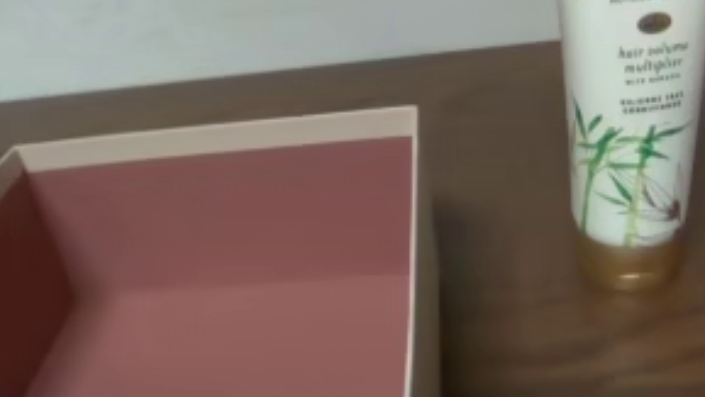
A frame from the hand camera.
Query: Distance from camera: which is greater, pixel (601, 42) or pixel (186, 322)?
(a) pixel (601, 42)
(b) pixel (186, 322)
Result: (b)
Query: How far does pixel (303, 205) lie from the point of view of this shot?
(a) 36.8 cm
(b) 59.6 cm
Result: (a)
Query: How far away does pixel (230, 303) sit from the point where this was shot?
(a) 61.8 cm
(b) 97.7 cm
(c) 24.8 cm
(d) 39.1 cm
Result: (d)
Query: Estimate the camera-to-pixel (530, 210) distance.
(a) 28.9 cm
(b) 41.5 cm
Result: (b)
